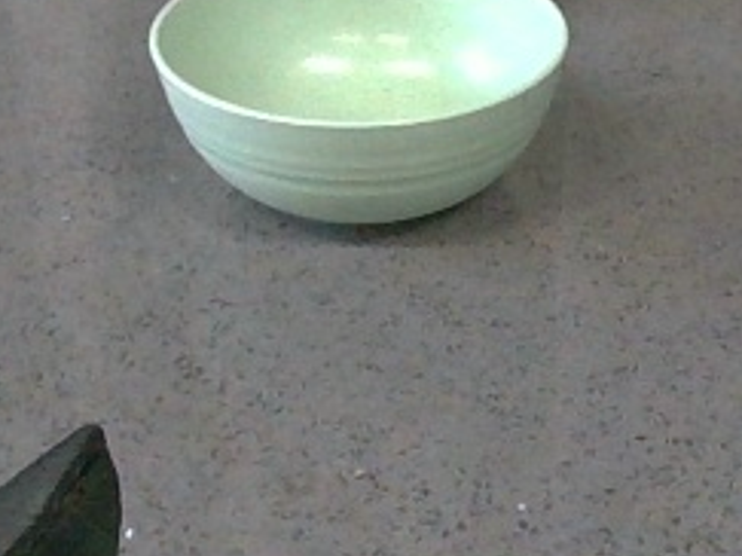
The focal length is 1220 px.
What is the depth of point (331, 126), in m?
0.351
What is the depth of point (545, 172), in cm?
44.4
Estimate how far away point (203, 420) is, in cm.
32.5
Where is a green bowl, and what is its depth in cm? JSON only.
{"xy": [355, 84], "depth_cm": 46.0}
